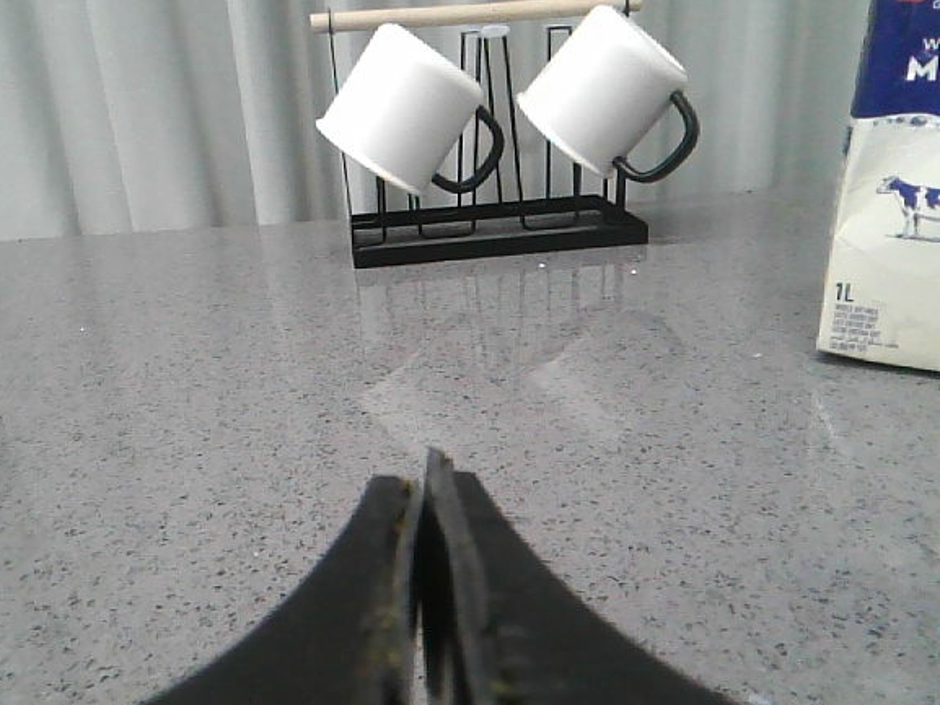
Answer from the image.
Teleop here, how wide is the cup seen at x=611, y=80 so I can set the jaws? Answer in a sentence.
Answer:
The width of the cup seen at x=611, y=80 is 11.5 centimeters.
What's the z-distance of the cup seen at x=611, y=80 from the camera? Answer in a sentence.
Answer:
The cup seen at x=611, y=80 is at a depth of 53.1 centimeters.
